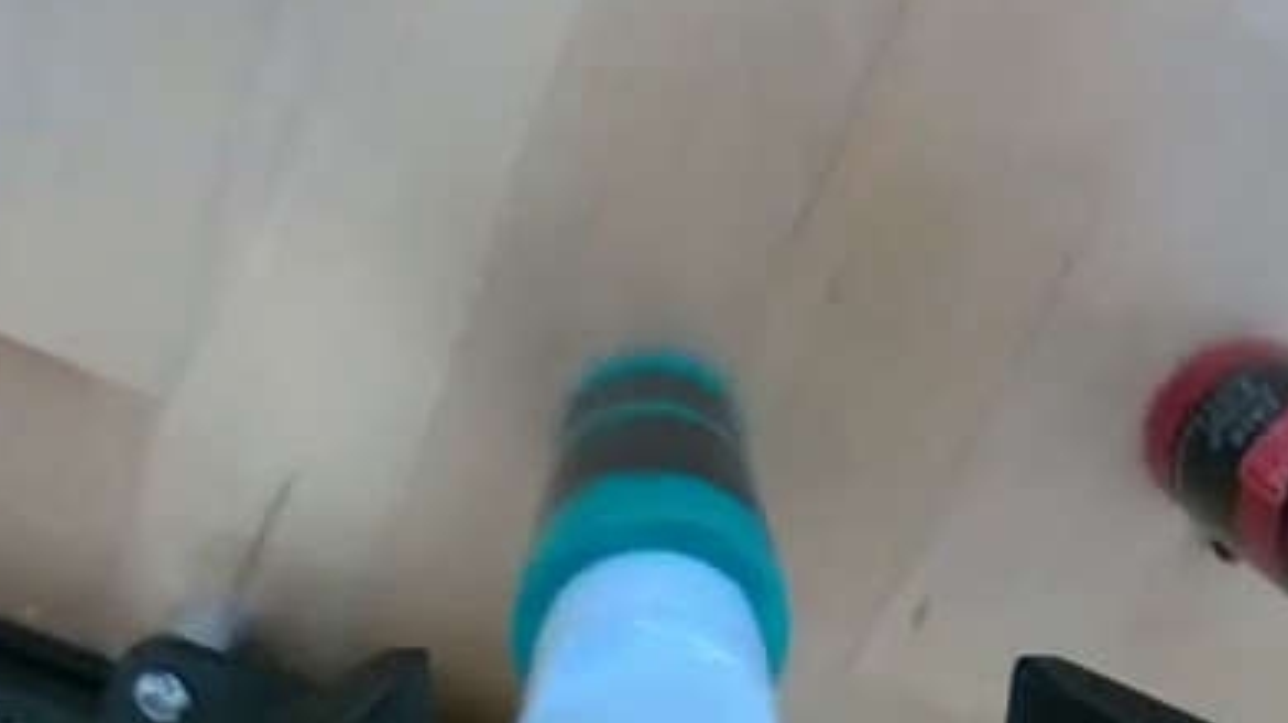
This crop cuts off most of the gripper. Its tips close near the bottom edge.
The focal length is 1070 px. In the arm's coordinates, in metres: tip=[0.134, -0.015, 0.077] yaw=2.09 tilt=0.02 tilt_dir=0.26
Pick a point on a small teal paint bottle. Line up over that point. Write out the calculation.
Small teal paint bottle: pixel (655, 602)
Going straight down, the gripper lands at: (716, 698)
Error right in the picture ≈ -0.006 m
Error up in the picture ≈ 0.009 m
Picture right, in the arm's axes = (cos(yaw), sin(yaw)) = (cos(2.09), sin(2.09)) = (-0.496, 0.868)
Picture up, in the arm's axes = (-sin(yaw), cos(yaw)) = (-0.868, -0.496)
Move = error right × picture right + error up × picture up = -0.006 × (-0.496, 0.868) + 0.009 × (-0.868, -0.496) = (-0.005, -0.010) m
New position = tip + move = (0.134, -0.015) + (-0.005, -0.010) = (0.129, -0.025) m
Length of the move = √((-0.005)² + (-0.010)²) = 0.011 m
Lined up already (within 0.02 m)? 0.011 < 0.02, so yes
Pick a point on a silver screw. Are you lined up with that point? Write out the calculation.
Silver screw: pixel (163, 701)
Going straight down, the gripper lands at: (716, 698)
Error right in the picture ≈ -0.093 m
Error up in the picture ≈ -0.042 m
Picture right, in the arm's axes = (cos(yaw), sin(yaw)) = (cos(2.09), sin(2.09)) = (-0.496, 0.868)
Picture up, in the arm's axes = (-sin(yaw), cos(yaw)) = (-0.868, -0.496)
Move = error right × picture right + error up × picture up = -0.093 × (-0.496, 0.868) + (-0.042) × (-0.868, -0.496) = (0.083, -0.060) m
New position = tip + move = (0.134, -0.015) + (0.083, -0.060) = (0.217, -0.075) m
Length of the move = √(0.083² + (-0.060)²) = 0.102 m
Lined up (within 0.02 m)? 0.102 ≥ 0.02, so no
